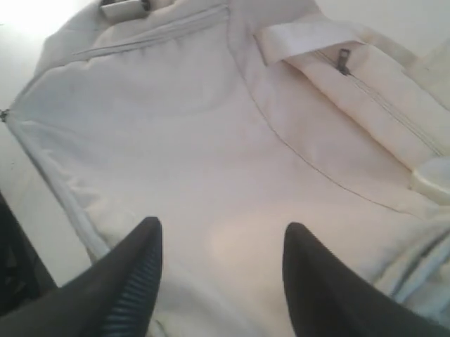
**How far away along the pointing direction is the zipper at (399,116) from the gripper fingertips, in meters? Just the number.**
0.246

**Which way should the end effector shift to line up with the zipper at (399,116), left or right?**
right

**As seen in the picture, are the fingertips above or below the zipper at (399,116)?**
below

